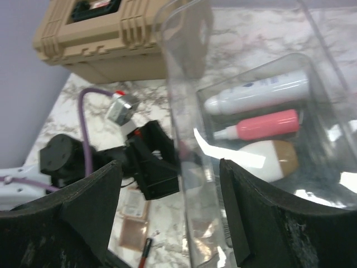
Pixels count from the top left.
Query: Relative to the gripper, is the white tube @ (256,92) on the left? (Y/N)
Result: N
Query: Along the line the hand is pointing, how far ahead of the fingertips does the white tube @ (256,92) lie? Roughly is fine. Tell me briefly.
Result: 0.18 meters forward.
